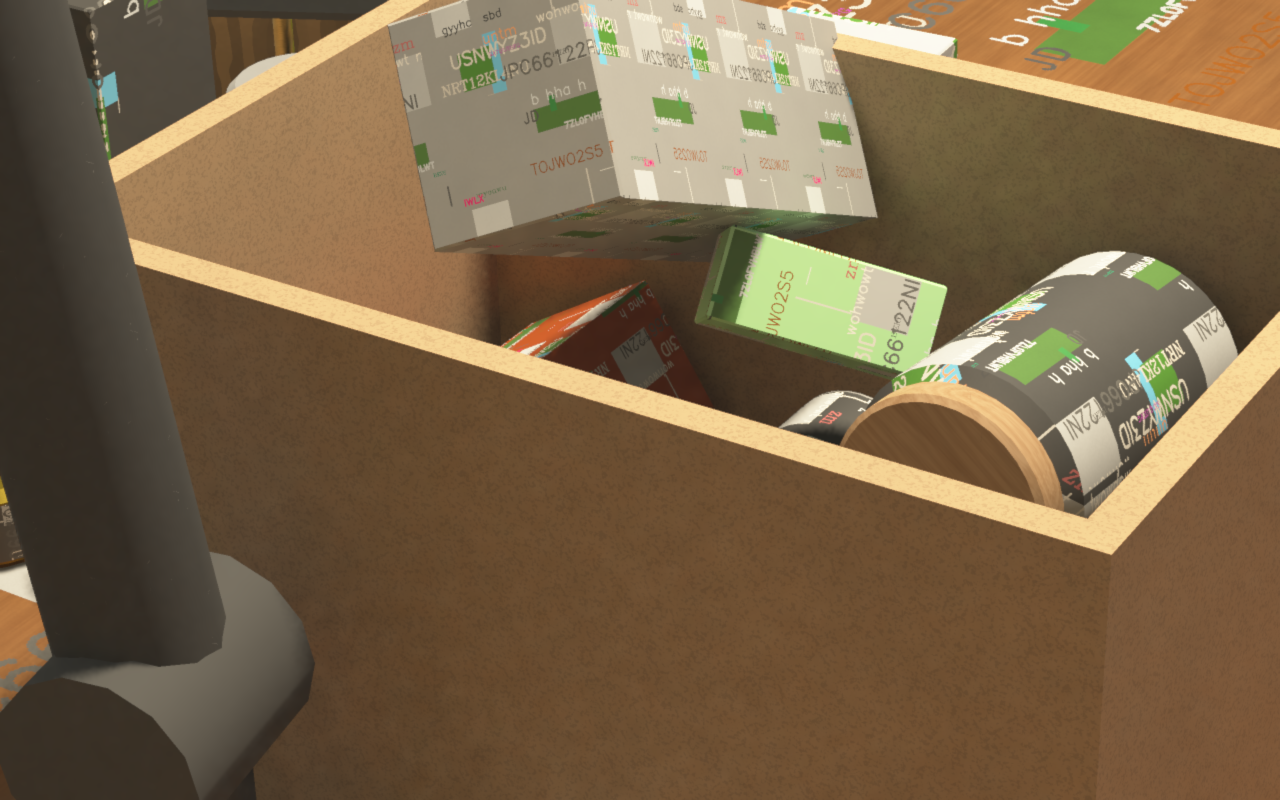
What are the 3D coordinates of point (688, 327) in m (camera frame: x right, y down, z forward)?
(0.018, -0.027, 1.159)

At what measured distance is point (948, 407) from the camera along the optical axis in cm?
91.8

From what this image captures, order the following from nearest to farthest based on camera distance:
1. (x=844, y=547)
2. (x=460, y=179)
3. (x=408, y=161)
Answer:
(x=844, y=547) < (x=460, y=179) < (x=408, y=161)

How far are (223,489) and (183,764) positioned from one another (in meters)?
0.122

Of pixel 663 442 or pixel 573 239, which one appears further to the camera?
pixel 573 239

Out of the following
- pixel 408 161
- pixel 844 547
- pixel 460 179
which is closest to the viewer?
pixel 844 547

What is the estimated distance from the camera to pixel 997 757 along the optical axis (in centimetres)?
83.5

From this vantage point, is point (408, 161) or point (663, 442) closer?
point (663, 442)

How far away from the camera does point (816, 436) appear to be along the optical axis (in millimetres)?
1042

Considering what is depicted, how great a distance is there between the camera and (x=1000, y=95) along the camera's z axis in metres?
1.038

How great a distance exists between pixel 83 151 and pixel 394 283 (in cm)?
32.8

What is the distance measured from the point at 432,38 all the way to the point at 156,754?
0.227 metres

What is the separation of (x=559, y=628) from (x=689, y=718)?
0.156 feet

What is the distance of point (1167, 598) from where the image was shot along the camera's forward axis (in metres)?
0.832

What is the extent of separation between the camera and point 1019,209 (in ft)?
3.458

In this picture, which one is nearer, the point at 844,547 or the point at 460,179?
the point at 844,547

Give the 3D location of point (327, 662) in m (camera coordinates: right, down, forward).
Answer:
(-0.099, 0.083, 0.970)

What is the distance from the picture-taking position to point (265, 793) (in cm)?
101.7

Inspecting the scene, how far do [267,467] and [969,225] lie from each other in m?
0.273

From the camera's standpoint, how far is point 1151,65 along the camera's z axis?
5.204 ft

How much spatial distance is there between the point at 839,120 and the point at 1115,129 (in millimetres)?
97

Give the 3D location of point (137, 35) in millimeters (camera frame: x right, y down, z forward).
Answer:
(-195, -142, 1192)

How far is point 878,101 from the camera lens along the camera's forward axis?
1.066 meters
